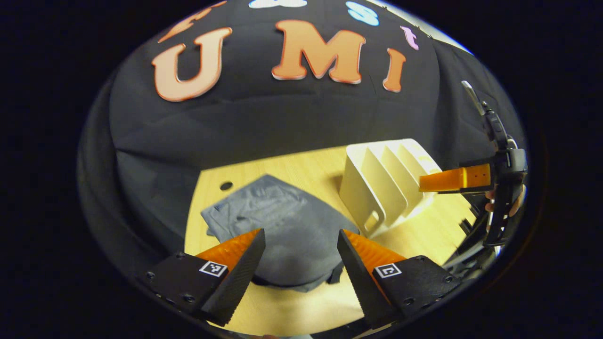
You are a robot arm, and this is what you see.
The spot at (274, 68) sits 37.1 centimeters from the camera.
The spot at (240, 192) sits 46.8 centimeters from the camera.
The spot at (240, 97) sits 42.2 centimeters from the camera.
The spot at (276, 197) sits 44.3 centimeters from the camera.
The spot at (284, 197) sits 43.3 centimeters from the camera.
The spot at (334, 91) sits 49.6 centimeters from the camera.
